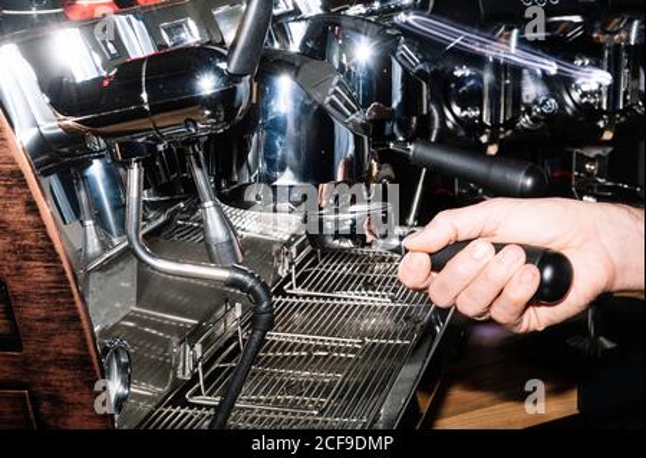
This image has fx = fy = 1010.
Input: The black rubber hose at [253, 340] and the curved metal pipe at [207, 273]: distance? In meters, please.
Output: Approx. 0.067 m.
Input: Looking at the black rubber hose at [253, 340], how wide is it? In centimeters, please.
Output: Approx. 1.3 cm.
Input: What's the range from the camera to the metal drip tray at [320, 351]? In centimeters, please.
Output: Approx. 91.5 cm.
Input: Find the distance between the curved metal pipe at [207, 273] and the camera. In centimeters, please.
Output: Approx. 82.2 cm.
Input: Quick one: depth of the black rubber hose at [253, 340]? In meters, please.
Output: Approx. 0.830 m.
